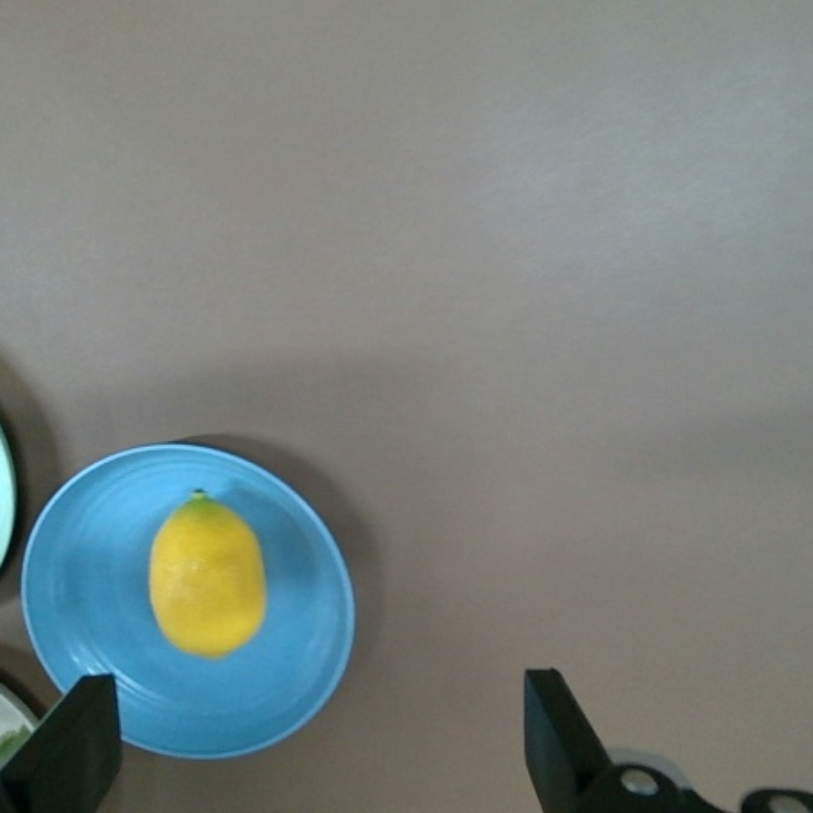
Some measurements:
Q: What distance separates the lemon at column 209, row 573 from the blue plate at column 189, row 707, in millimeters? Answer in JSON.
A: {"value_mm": 125}
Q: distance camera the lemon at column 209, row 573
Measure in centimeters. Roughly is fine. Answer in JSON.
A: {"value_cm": 35}
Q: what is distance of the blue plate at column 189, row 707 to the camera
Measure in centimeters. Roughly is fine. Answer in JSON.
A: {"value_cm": 43}
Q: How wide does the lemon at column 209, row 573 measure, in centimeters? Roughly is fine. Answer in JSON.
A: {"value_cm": 6}
